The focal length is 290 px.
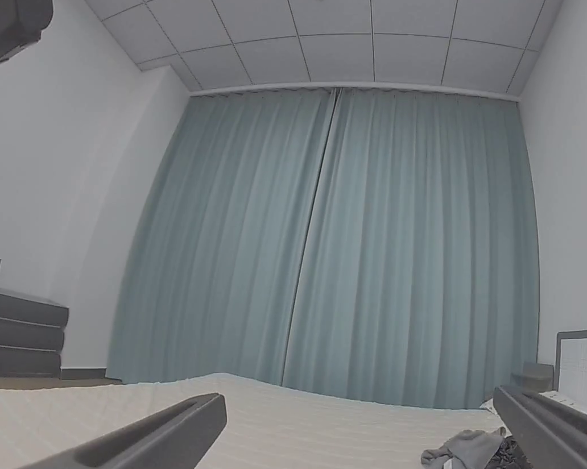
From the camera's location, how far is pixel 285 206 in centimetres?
227.4

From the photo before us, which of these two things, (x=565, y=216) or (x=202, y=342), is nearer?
(x=565, y=216)

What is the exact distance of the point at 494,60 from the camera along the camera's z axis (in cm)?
181.0

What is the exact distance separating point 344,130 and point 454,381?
2073 mm

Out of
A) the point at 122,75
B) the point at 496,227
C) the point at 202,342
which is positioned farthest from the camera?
the point at 122,75

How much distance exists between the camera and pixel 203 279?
2265 mm

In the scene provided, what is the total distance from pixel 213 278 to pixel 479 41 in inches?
107.23

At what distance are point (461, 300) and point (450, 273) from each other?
0.194m

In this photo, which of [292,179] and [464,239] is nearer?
[464,239]

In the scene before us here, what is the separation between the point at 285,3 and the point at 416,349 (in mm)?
2602

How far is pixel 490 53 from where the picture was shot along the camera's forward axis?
69.63 inches

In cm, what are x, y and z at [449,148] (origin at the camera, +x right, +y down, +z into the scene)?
(121.4, -70.6, 208.0)

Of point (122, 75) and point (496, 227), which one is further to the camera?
point (122, 75)

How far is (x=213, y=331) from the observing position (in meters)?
2.099

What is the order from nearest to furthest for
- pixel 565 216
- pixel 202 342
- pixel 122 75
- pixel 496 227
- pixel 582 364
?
pixel 582 364 < pixel 565 216 < pixel 496 227 < pixel 202 342 < pixel 122 75

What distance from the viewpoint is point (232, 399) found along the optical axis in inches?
45.00

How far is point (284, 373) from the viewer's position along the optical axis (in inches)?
72.62

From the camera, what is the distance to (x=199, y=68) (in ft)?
8.933

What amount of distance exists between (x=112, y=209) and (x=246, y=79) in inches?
67.66

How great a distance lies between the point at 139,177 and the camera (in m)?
2.621

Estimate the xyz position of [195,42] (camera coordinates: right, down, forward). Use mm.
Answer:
(-941, -1711, 2407)

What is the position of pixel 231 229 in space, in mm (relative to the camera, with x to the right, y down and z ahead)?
(-491, -37, 2345)

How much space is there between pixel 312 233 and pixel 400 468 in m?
1.642
